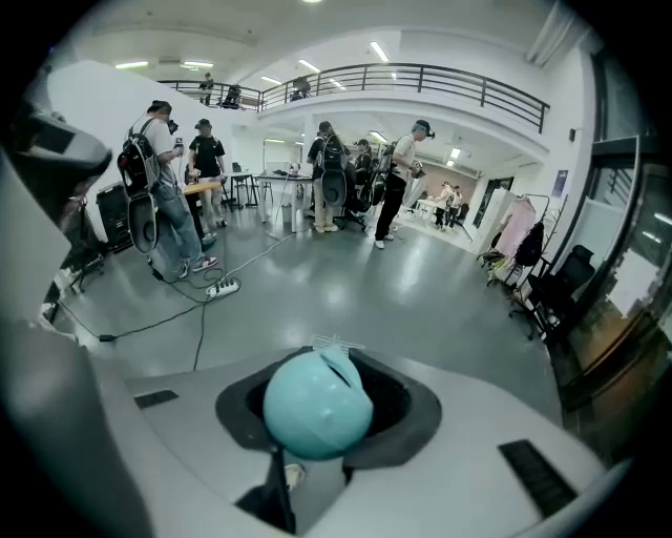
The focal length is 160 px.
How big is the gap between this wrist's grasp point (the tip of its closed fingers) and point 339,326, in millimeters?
1060

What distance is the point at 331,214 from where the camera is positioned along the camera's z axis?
7.300 feet

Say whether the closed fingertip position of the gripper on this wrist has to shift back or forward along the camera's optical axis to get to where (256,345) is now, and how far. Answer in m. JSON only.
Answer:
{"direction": "forward", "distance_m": 0.782}

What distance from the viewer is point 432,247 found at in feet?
8.313

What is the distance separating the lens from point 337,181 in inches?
65.14

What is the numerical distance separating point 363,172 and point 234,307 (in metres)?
2.484

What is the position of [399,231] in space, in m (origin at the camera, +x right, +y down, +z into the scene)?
(1.240, -0.733, 2.935)

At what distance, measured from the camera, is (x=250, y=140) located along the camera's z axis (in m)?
4.024

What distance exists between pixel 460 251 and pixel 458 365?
2.527m

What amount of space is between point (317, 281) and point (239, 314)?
0.729 m

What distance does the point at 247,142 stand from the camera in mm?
4011

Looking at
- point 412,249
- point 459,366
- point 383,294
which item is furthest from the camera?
point 412,249

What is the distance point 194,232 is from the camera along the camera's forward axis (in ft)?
4.112

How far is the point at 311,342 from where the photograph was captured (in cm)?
97.4

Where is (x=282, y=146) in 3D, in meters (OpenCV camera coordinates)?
(-1.874, -4.335, 4.640)

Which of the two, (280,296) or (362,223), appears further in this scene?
(362,223)

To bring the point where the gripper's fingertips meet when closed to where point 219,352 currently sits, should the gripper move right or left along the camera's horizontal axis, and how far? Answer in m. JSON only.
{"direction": "left", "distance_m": 0.713}

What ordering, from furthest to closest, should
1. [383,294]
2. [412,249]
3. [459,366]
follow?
[412,249] > [383,294] > [459,366]

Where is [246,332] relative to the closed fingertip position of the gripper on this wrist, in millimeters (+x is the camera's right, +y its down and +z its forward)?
(-597, 374, 838)

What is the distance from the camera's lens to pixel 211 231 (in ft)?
6.855

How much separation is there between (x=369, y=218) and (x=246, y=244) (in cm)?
239.0

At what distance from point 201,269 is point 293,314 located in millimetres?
1170

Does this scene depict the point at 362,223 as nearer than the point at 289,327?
No

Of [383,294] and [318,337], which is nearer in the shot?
[318,337]

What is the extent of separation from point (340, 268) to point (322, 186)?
961 millimetres

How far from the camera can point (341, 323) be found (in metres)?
1.128

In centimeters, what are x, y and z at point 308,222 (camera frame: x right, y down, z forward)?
(-50.1, -84.5, 276.7)
